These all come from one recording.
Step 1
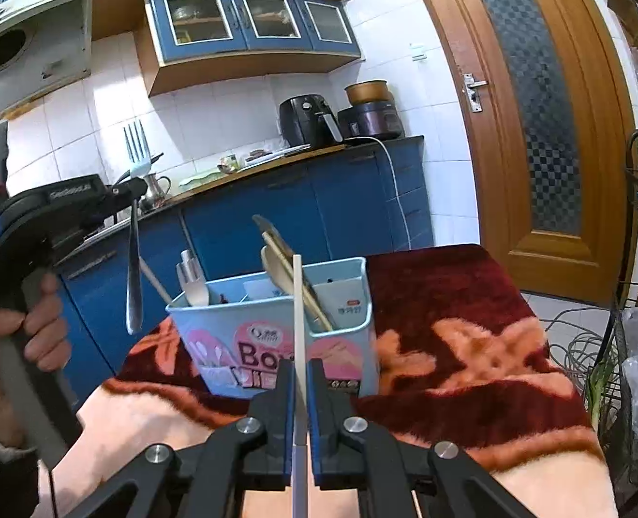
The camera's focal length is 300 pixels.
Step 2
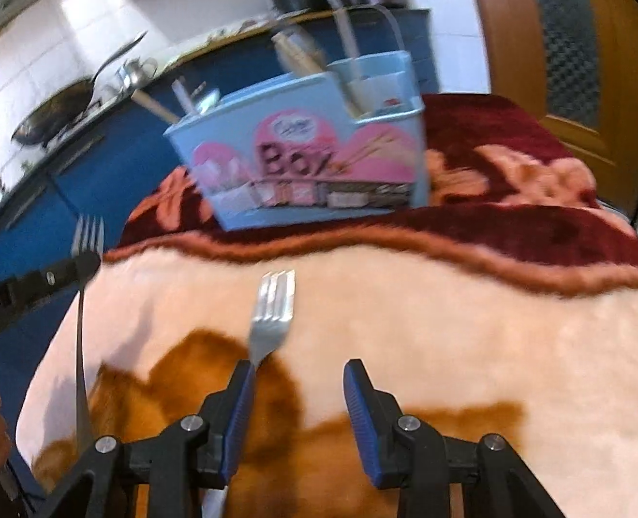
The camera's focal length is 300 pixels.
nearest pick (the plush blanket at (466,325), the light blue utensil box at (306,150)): the plush blanket
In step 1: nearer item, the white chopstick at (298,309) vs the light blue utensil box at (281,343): the white chopstick
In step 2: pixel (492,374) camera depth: 0.11 metres
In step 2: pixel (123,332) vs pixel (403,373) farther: pixel (123,332)
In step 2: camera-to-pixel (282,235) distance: 0.23 metres
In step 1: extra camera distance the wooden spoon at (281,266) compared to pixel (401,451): 0.20 metres
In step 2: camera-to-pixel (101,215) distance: 0.60 metres
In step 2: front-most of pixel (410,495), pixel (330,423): pixel (410,495)
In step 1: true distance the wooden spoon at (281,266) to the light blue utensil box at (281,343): 0.07 metres
